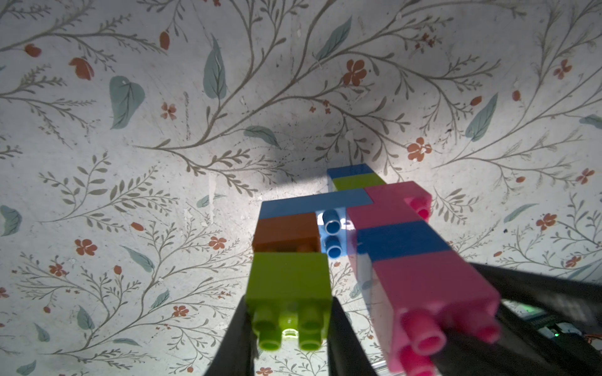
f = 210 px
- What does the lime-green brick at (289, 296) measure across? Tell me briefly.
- About 30 millimetres, judging by the image.
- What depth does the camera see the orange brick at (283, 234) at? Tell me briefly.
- Depth: 101 millimetres.
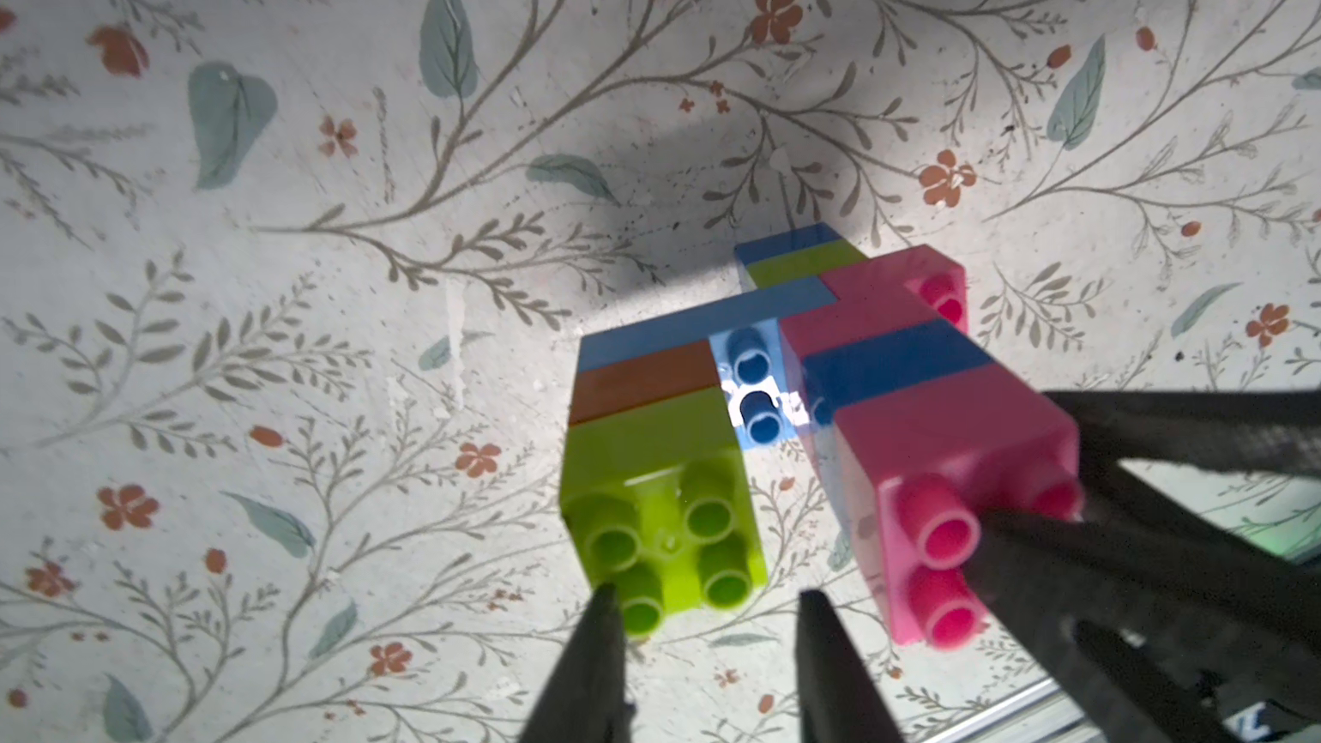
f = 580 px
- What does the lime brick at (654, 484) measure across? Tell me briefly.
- About 30 millimetres, judging by the image.
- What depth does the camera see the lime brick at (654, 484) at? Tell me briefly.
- Depth: 96 millimetres.
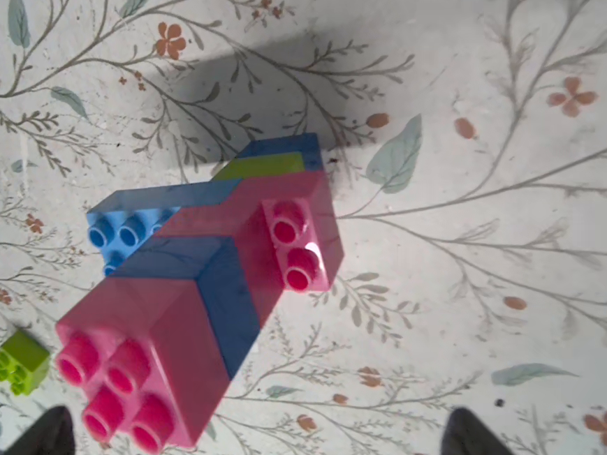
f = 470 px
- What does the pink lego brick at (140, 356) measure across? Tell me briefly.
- About 33 millimetres, judging by the image.
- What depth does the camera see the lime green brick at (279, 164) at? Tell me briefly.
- Depth: 175 millimetres.
